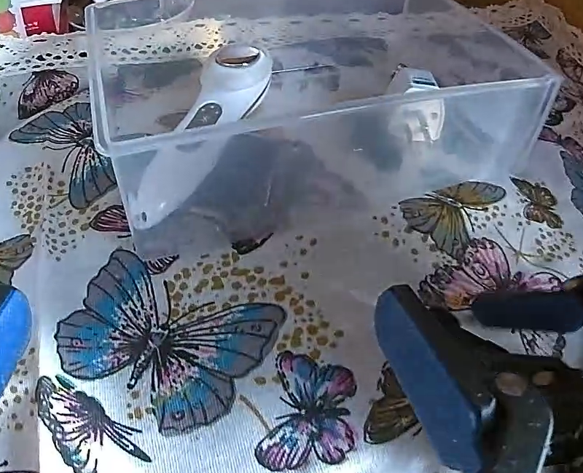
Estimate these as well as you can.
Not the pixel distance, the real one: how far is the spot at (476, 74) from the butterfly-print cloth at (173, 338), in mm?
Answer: about 262 mm
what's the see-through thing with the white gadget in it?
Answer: a clear plastic box
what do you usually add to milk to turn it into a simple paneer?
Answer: an acid like lemon juice or vinegar
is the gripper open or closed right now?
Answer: it's open
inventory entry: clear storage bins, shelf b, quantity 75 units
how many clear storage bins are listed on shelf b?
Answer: the entry lists 75 units.
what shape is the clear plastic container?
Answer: it's a rectangular box shape.
